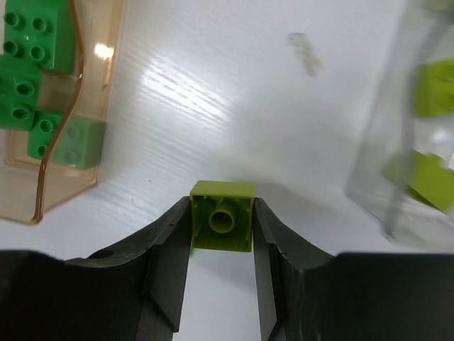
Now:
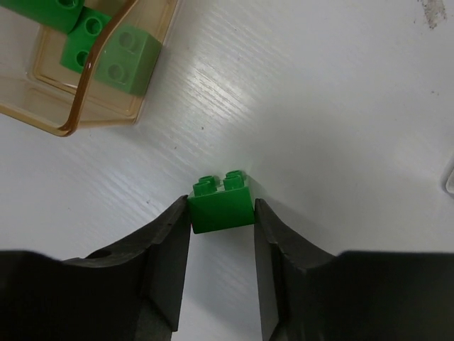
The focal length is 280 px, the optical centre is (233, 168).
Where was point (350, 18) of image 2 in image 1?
[248, 77]
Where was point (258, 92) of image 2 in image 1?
[188, 146]
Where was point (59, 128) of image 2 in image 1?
[31, 219]
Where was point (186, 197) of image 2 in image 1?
on the gripper
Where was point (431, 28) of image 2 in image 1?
[312, 76]
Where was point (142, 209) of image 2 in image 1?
hidden
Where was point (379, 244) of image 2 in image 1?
hidden
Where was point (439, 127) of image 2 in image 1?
[335, 149]
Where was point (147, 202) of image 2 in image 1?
hidden
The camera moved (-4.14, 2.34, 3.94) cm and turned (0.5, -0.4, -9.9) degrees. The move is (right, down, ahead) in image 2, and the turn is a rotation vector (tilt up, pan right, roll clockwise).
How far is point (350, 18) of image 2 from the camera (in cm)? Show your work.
In image 1: (248, 77)
Lens distortion: small
Corrected for the turn = (248, 77) rotated by (-0.5, 0.4, 9.9) degrees = (265, 84)
Parallax in x = 265 - 350 = -85 px
Pixels from centre = 265 - 233 = 32 px
Depth = (focal length * move right - pixels from centre * move ahead) / parallax = (280 * (-4.14) - 32 * 3.94) / (-85) = (-1159.2 - 126.08) / (-85) = -1285.28 / (-85) = 15.1 cm
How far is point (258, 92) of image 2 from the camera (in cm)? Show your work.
In image 1: (188, 146)
Lens distortion: small
Corrected for the turn = (188, 146) rotated by (-0.5, 0.4, 9.9) degrees = (194, 141)
Parallax in x = 194 - 258 = -64 px
Pixels from centre = 194 - 233 = -39 px
Depth = (focal length * move right - pixels from centre * move ahead) / parallax = (280 * (-4.14) - (-39) * 3.94) / (-64) = (-1159.2 - (-153.66)) / (-64) = -1005.54 / (-64) = 15.7 cm
